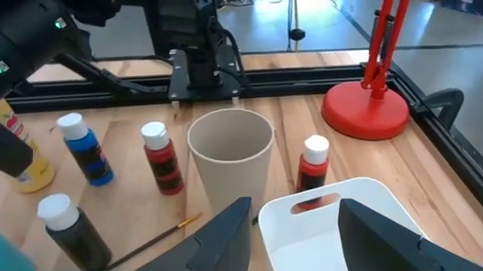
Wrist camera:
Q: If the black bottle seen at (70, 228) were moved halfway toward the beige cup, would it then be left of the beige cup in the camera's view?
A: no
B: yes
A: B: yes
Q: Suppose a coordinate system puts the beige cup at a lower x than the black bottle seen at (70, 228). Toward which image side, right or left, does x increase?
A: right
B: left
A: B: left
